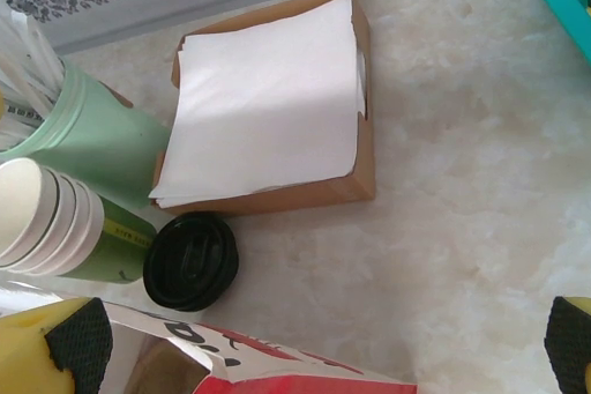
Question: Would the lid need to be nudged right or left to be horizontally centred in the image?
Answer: Right.

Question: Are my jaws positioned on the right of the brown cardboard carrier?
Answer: Nope.

